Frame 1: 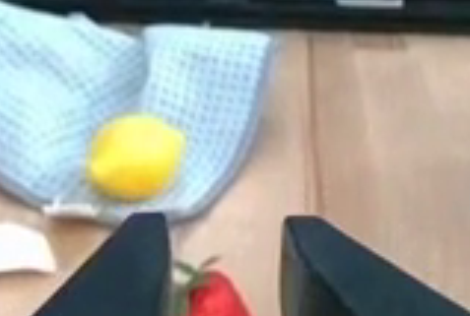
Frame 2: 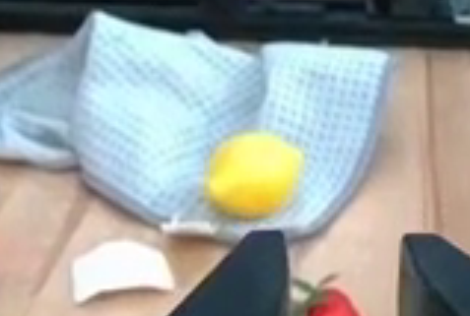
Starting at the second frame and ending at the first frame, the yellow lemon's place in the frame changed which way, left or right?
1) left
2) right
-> 1) left
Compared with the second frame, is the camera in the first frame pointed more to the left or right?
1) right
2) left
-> 1) right
